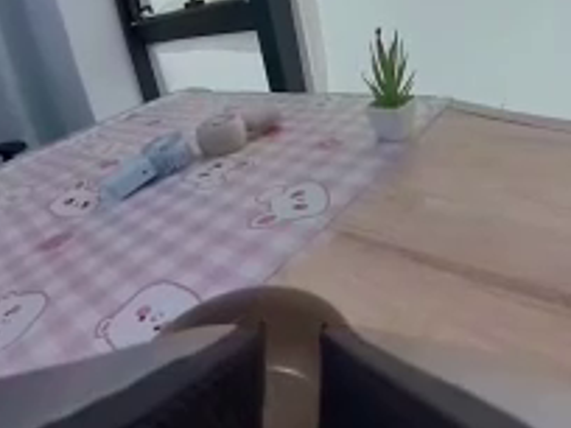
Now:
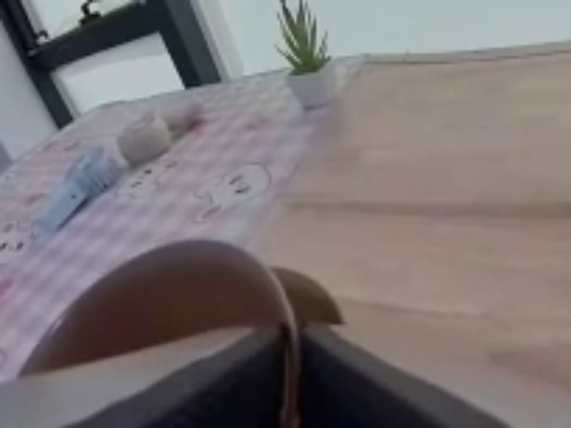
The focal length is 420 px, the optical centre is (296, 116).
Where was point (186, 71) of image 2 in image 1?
[274, 74]
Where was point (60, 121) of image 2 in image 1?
[147, 94]
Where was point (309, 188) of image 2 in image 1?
[363, 221]
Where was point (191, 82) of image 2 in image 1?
[277, 87]
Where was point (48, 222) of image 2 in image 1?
[116, 189]
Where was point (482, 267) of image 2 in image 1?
[505, 342]
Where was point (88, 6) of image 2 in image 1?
out of view
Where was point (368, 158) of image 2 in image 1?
[426, 205]
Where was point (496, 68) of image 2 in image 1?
out of view
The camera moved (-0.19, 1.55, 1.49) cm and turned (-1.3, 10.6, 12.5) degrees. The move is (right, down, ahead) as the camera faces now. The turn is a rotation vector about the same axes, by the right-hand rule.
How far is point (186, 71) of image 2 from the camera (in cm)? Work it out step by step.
In image 1: (274, 74)
Lens distortion: small
Without the rotation = (274, 74) rotated by (1.3, -10.6, -12.5) degrees = (185, 78)
Disparity in y = 78 - 71 = 7 px, too small to triangulate
Estimated depth ~ 116.6 cm
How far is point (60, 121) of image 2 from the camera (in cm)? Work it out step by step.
In image 1: (147, 94)
Lens distortion: too large to triangulate
Estimated depth ~ 169.7 cm
